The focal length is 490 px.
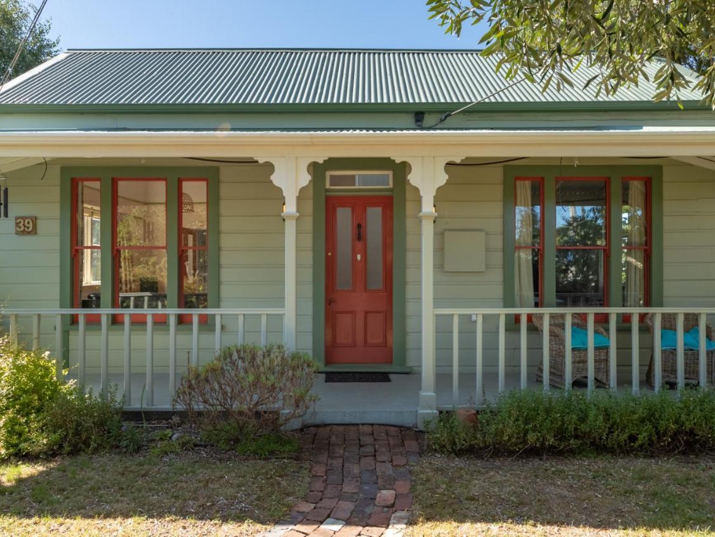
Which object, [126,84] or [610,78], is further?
[126,84]

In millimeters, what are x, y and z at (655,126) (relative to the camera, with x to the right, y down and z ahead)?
(3540, -1688, 5736)

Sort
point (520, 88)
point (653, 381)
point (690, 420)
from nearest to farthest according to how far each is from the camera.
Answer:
point (690, 420)
point (653, 381)
point (520, 88)

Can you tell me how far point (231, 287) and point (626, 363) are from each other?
474 cm

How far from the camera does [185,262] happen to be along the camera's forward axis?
19.1 ft

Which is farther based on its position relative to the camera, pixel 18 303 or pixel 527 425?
pixel 18 303

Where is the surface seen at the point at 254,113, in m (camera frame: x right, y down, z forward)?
(-1.23, -1.87, 5.90)

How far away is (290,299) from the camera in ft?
14.1

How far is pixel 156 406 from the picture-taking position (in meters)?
4.43

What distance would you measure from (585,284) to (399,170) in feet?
8.50

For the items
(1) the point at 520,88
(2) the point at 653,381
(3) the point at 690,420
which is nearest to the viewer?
(3) the point at 690,420

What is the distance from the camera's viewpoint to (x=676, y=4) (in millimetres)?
3763

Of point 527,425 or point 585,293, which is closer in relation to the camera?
point 527,425

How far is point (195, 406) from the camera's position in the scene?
159 inches

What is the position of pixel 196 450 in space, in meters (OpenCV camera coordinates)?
(-1.27, 1.43, 3.86)

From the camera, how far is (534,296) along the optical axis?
5.72 meters

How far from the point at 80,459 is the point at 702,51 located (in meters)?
5.81

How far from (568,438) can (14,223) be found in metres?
6.21

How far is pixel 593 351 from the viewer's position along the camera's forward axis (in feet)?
14.9

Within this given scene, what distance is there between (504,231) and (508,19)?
2.51 m

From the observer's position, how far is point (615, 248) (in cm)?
564

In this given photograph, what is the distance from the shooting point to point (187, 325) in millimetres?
5738

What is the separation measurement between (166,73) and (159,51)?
1712mm
